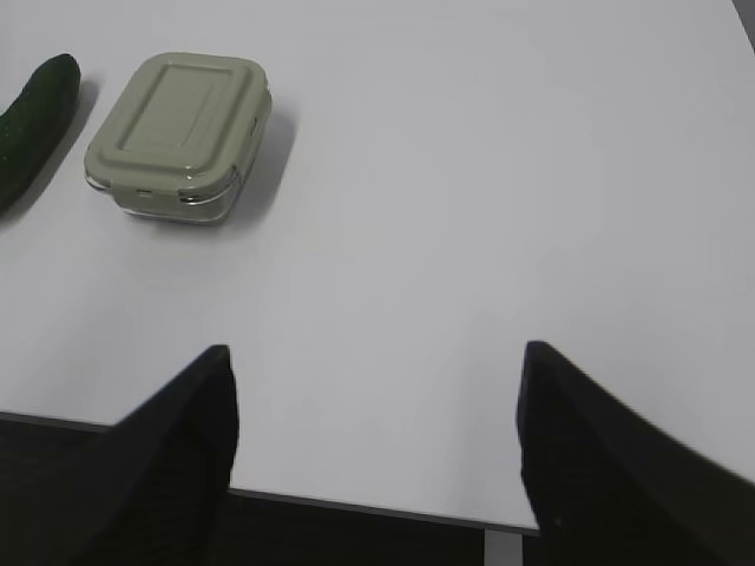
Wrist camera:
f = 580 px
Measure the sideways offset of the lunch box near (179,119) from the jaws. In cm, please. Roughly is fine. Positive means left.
+13
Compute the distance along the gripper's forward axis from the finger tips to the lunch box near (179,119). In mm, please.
307
